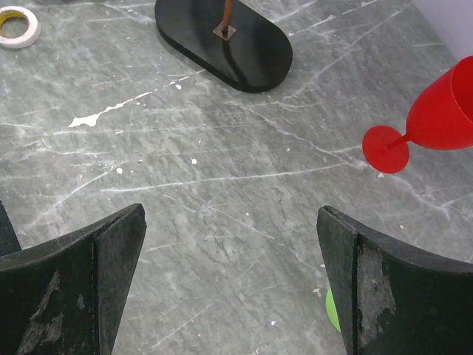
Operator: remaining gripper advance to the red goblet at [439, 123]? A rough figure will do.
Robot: 14 centimetres
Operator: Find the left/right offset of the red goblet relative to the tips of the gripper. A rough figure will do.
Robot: Right 20 centimetres
